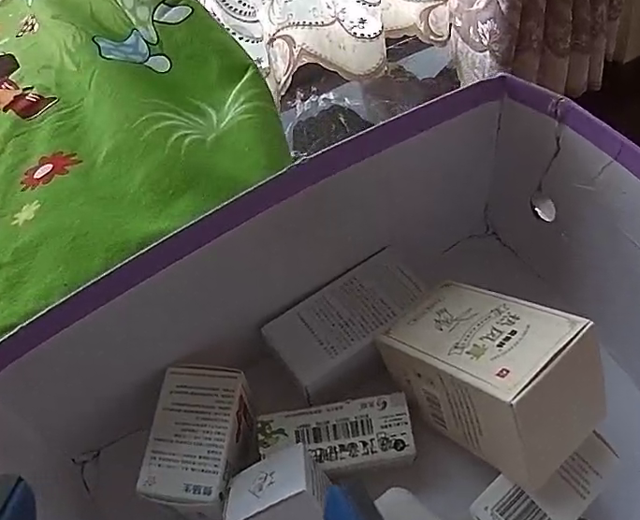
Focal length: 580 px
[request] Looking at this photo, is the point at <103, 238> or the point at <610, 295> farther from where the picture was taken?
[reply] The point at <610, 295>.
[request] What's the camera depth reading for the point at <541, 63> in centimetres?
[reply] 98.8 centimeters.
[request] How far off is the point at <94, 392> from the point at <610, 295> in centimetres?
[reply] 27.1 centimeters.
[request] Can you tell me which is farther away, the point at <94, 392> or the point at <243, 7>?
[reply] The point at <243, 7>.
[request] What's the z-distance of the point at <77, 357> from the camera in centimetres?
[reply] 23.1 centimeters.
